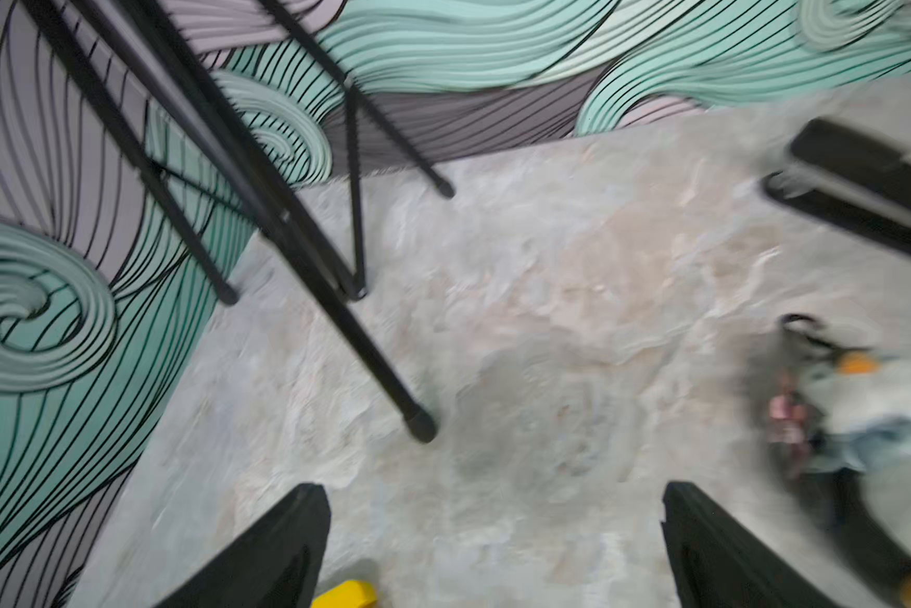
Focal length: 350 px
How far away along the pointing direction is the penguin plush decoration from the gripper fingertips?
[A] 6.7 cm
[B] 10.4 cm
Answer: [A]
what sideways move puts the gripper in line with the penguin plush decoration?
[A] 21.5 cm right
[B] 21.5 cm left
Answer: [A]
